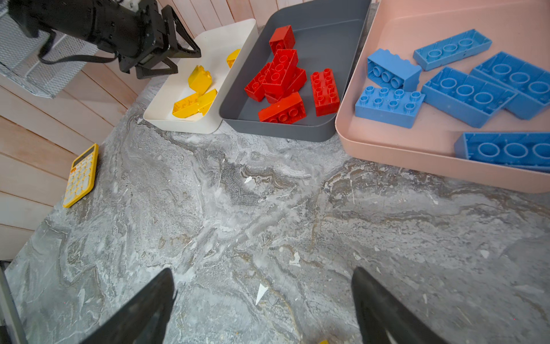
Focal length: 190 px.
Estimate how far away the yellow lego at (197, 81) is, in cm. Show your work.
Actual size ≈ 4.7 cm
Edges: (192, 89), (207, 71)
Size in pixels = √((207 − 192)² + (89 − 71)²) = 23 px
Distance = focal length × actual size ÷ size in pixels = 190 × 4.7 ÷ 23 = 38.8 cm
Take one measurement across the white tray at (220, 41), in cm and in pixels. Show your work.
Actual size ≈ 28.4 cm
Edges: (173, 130), (249, 19)
Size in pixels = √((249 − 173)² + (130 − 19)²) = 135 px
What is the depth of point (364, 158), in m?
0.222
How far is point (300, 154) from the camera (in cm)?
26.4
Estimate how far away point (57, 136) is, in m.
0.505
